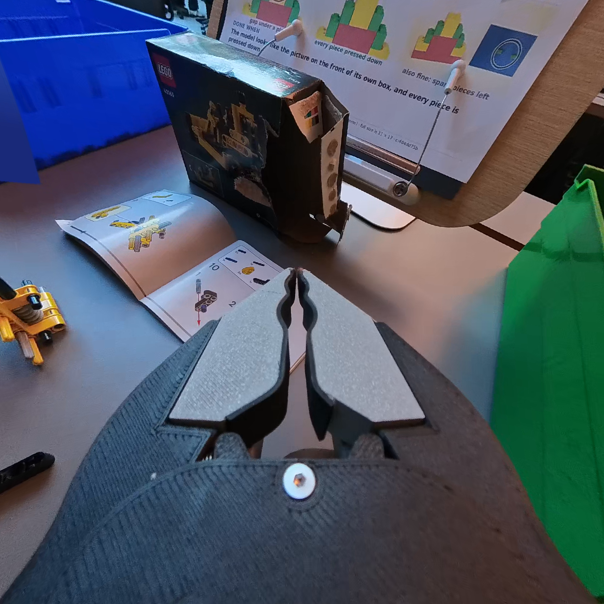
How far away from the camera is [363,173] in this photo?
0.745ft

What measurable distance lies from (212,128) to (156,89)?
0.678 ft

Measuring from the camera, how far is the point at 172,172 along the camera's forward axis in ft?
1.02

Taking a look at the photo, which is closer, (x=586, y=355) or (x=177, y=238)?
(x=586, y=355)

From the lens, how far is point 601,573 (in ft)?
0.28

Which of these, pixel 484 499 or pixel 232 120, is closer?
pixel 484 499

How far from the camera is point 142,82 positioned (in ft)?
1.05

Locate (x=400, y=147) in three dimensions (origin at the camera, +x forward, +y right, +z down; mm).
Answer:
(225, 83, -131)

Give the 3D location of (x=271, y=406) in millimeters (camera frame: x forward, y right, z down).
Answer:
(71, -8, 27)

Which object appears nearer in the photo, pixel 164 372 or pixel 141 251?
pixel 164 372

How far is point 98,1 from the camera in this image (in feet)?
1.17

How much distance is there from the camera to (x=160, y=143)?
348 millimetres

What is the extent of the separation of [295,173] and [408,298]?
0.477 ft

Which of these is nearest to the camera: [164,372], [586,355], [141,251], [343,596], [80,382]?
[343,596]

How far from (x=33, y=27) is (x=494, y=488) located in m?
0.64

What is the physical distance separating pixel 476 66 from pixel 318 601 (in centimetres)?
29.1

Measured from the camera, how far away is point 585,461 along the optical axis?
105 mm

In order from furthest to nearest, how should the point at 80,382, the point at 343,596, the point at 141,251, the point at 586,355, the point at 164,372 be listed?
the point at 141,251 > the point at 80,382 > the point at 586,355 > the point at 164,372 > the point at 343,596

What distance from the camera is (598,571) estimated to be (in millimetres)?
85

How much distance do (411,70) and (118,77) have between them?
1.028 feet

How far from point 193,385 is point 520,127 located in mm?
265

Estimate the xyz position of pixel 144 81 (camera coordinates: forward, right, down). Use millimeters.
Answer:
(323, -195, -272)

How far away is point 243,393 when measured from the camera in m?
0.07
